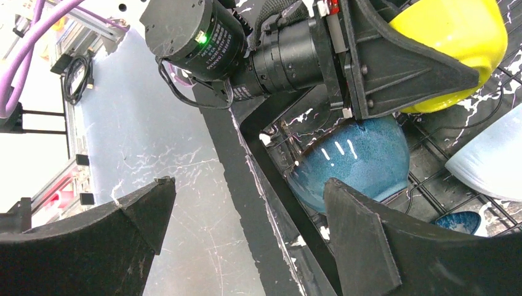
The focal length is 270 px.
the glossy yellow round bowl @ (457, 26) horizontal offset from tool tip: 147 millimeters right
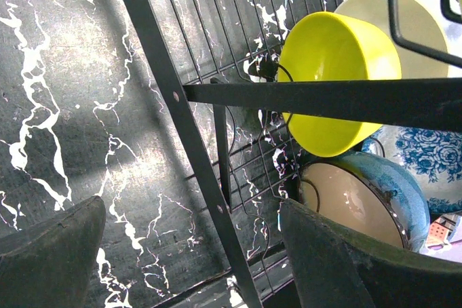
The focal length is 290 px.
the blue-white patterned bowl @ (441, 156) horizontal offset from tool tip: 280 millimeters right
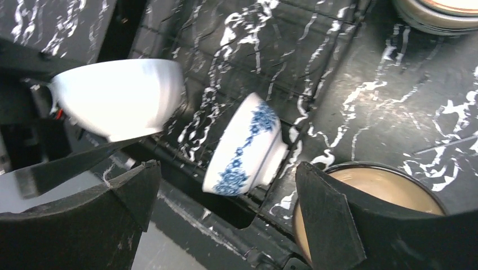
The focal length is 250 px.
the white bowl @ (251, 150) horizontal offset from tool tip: 19 millimeters right
